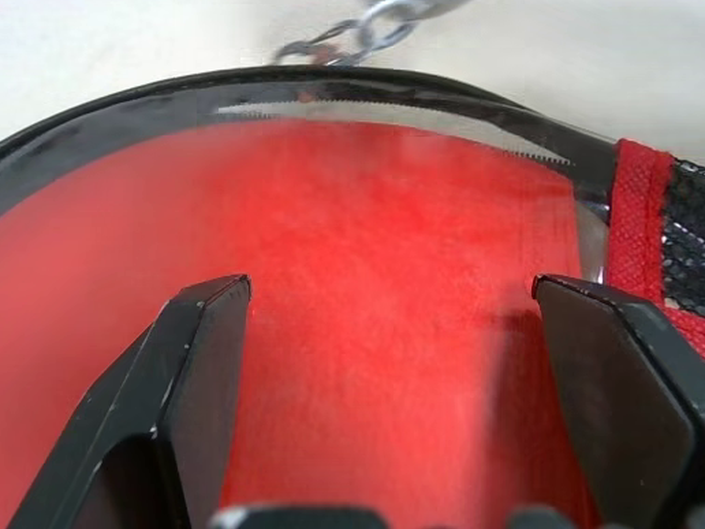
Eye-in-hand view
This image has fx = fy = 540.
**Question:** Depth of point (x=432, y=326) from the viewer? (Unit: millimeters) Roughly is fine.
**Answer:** 109 mm.

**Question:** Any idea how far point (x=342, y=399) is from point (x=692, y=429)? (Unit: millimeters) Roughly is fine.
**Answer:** 57 mm.

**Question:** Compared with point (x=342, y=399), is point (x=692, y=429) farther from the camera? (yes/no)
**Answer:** No.

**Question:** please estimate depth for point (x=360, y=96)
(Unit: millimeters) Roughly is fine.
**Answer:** 151 mm.

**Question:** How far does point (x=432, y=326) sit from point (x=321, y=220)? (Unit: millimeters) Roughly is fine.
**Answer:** 38 mm.

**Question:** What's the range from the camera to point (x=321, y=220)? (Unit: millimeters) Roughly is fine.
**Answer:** 129 mm.

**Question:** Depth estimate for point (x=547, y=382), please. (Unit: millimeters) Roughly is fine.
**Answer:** 101 mm.

